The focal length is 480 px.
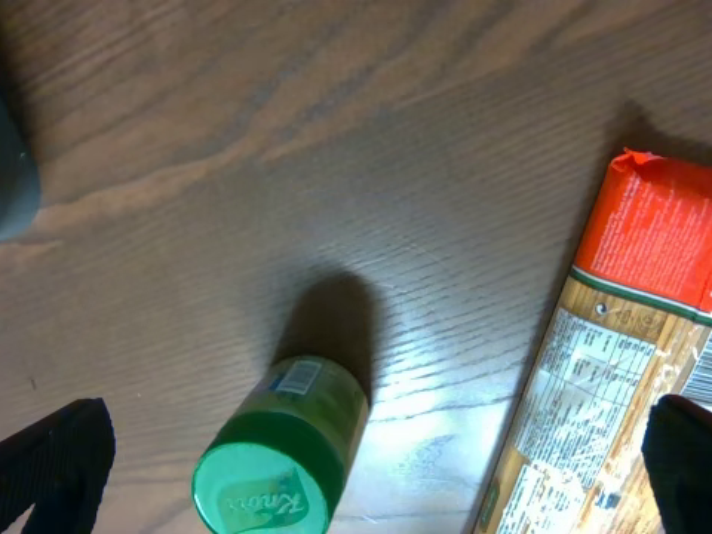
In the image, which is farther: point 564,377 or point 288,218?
point 288,218

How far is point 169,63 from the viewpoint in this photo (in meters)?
0.252

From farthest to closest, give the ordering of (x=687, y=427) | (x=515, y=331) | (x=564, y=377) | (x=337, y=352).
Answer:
1. (x=337, y=352)
2. (x=515, y=331)
3. (x=564, y=377)
4. (x=687, y=427)

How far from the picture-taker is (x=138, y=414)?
0.330 m

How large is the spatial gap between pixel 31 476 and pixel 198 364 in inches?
9.31

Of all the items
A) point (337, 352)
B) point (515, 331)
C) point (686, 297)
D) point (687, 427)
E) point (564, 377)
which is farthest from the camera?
point (337, 352)

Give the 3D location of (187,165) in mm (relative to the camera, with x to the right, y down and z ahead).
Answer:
(-91, -55, 267)

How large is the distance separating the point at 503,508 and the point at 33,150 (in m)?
0.333

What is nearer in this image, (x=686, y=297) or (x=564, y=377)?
(x=686, y=297)

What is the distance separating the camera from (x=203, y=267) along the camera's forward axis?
0.283 meters

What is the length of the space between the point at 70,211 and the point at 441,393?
24.3cm

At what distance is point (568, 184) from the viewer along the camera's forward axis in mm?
221

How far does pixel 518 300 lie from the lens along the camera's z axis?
24.4 cm

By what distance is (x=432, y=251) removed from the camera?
0.812ft

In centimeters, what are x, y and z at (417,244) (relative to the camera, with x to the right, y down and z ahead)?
(3.2, -1.2, 24.8)

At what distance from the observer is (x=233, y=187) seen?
0.264m

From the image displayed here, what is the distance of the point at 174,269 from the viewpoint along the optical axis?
0.948 ft

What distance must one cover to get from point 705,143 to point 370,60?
156mm

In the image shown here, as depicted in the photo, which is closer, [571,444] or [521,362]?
[571,444]

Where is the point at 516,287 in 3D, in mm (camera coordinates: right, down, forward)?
(83, 10, 242)

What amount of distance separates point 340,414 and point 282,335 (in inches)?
2.53

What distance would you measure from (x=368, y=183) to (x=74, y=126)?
17.1cm

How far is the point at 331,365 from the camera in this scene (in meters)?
0.269
